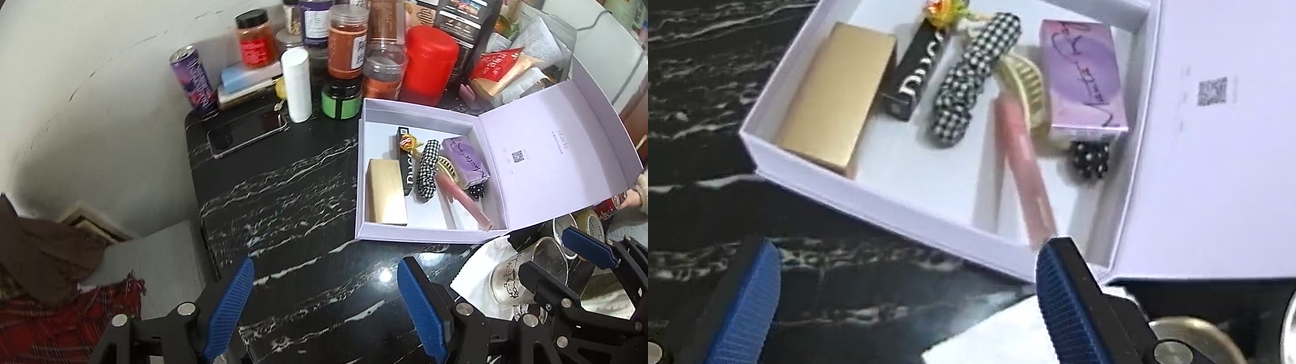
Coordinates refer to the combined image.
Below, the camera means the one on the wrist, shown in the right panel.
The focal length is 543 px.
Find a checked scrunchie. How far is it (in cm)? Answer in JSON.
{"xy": [974, 79], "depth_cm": 34.3}
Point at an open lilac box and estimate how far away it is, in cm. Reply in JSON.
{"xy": [872, 204], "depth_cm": 30.1}
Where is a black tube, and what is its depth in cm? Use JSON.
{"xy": [916, 74], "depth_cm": 35.2}
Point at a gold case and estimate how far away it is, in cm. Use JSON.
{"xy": [836, 97], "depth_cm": 32.9}
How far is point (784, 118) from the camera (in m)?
0.33
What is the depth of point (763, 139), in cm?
32.4
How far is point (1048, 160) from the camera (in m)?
0.35
